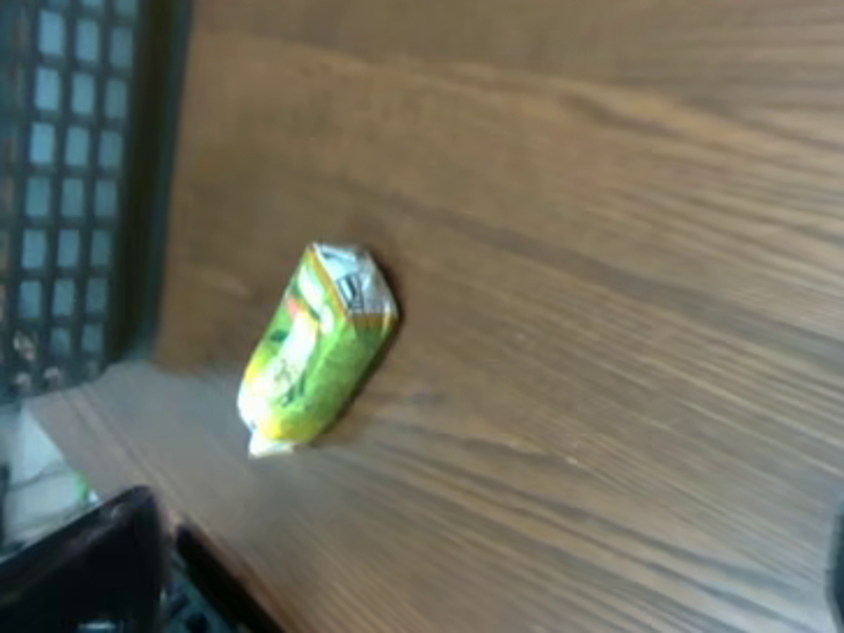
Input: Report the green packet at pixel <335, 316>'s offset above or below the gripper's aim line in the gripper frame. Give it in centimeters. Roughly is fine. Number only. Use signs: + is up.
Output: -12
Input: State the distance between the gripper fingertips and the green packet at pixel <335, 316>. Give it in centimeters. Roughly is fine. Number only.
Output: 30
